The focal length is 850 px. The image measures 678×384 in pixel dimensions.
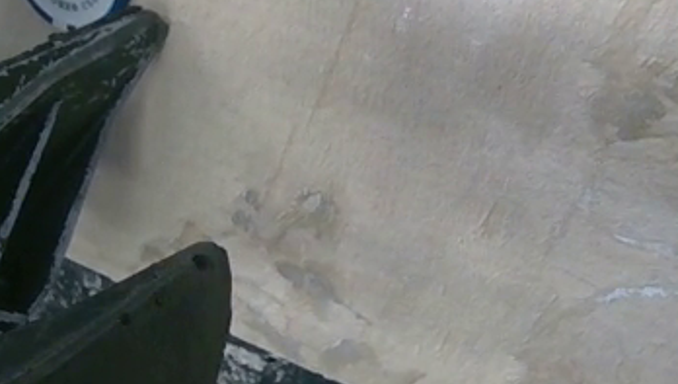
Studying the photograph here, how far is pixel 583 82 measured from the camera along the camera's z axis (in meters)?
0.18

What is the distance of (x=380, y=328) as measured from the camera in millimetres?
232

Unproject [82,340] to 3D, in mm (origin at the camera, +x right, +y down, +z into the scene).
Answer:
(-28, 16, 103)

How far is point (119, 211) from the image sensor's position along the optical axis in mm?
265

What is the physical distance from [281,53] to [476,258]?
7.0cm

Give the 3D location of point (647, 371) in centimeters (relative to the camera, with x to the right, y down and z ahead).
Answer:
(7.3, 4.3, 19.6)

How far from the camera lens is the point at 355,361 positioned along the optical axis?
241 mm

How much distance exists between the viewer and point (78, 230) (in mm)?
277

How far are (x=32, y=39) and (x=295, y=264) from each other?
0.10 metres

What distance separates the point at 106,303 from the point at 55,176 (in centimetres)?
11.0

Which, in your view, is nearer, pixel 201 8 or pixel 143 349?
pixel 143 349

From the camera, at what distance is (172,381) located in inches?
5.05

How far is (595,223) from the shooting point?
0.617 feet

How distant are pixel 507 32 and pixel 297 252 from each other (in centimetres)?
8.9

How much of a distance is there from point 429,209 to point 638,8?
0.07m

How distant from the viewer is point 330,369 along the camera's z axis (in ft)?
0.81

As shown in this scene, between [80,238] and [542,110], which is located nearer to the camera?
[542,110]

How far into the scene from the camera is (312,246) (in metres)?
0.23

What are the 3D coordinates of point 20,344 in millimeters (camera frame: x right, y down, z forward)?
(-35, 17, 104)

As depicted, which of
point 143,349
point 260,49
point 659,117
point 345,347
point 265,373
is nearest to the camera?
point 143,349

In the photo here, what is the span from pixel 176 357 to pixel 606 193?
10.1 centimetres

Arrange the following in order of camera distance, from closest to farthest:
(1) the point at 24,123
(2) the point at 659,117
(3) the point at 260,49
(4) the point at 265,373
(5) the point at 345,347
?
(2) the point at 659,117 → (1) the point at 24,123 → (3) the point at 260,49 → (5) the point at 345,347 → (4) the point at 265,373

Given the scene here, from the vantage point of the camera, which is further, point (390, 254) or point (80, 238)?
point (80, 238)
